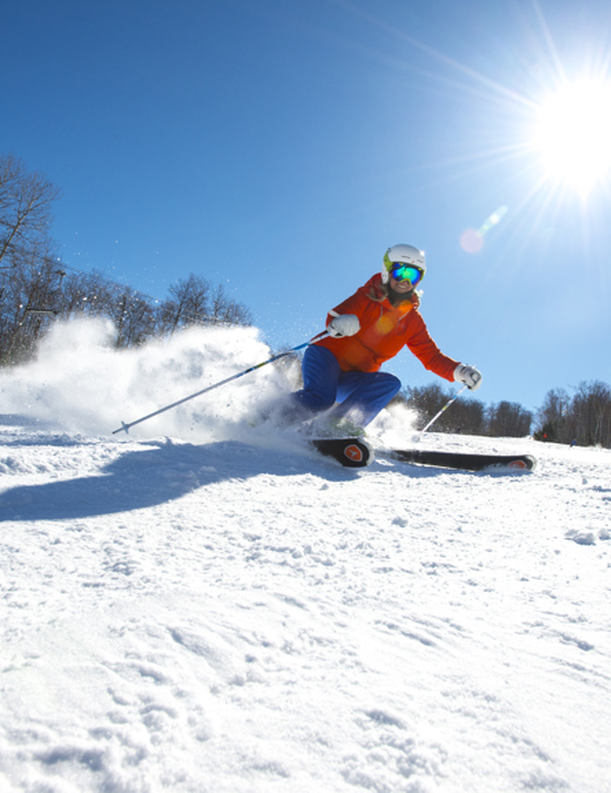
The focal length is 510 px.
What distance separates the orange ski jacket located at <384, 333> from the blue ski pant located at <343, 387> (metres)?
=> 0.37
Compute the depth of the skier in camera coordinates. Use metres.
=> 2.81
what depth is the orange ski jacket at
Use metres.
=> 2.80
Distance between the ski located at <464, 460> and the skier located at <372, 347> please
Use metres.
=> 0.77
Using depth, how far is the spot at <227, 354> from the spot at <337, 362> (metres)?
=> 0.75
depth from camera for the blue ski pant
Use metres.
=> 2.80
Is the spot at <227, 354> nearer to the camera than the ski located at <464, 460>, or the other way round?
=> ski located at <464, 460>
